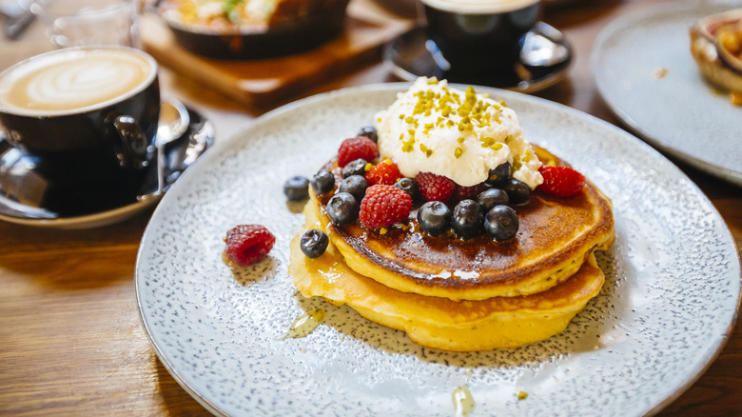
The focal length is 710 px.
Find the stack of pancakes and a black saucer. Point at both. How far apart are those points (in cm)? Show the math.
Stack of pancakes: at (463, 273), depth ≈ 29.9 cm
Black saucer: at (435, 64), depth ≈ 51.0 cm
Difference across the image ≈ 13.2 cm
Depth difference = 51.0 − 29.9 = 21.1 cm
Distance = √(difference across the image² + depth difference²) = √(13.2² + 21.1²) = 24.9 cm
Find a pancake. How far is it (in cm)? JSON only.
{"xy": [442, 311], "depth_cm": 29.8}
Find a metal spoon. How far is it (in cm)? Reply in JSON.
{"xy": [168, 134], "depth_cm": 42.4}
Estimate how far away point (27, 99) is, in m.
0.374
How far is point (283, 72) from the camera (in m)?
0.502
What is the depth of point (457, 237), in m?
0.319
